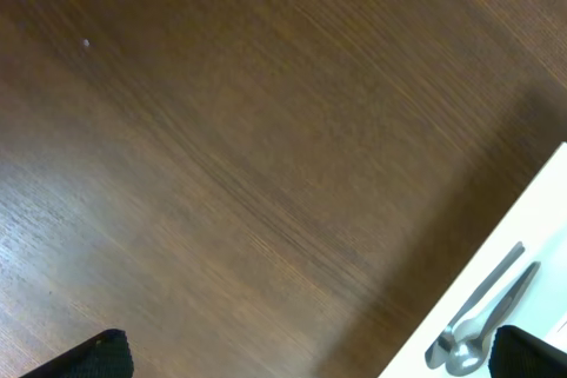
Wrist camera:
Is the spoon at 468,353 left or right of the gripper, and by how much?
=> right 14.5 centimetres
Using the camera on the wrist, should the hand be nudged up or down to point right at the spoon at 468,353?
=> down
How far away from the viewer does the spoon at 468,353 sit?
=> ~35.5 centimetres
